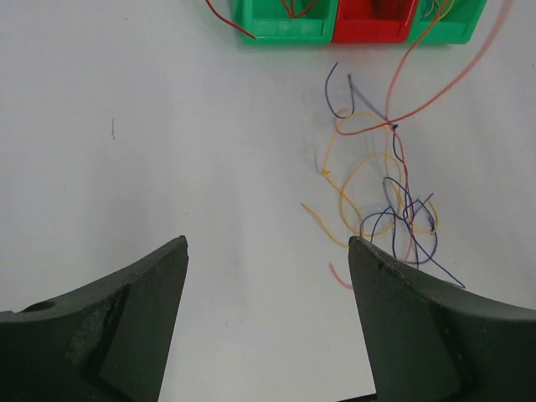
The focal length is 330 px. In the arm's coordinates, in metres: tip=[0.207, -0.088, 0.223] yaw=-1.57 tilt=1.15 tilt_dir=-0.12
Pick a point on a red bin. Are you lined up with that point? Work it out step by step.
Red bin: pixel (365, 21)
Spot straight below the gripper: (218, 268)
Gap right in the image ≈ 0.177 m
Gap up in the image ≈ 0.321 m
Image right, in the arm's axes = (cos(yaw), sin(yaw)) = (cos(-1.57), sin(-1.57)) = (0.001, -1.000)
Image up, in the arm's axes = (-sin(yaw), cos(yaw)) = (1.000, 0.001)
Move = gap right · image right + gap up · image up = 0.177 · (0.001, -1.000) + 0.321 · (1.000, 0.001) = (0.321, -0.177) m
Goal = tip + move = (0.207, -0.088) + (0.321, -0.177) = (0.528, -0.265) m
Length of the move = √(0.321² + (-0.177)²) = 0.367 m
Lined up (within 0.02 m)? 0.367 ≥ 0.02, so no
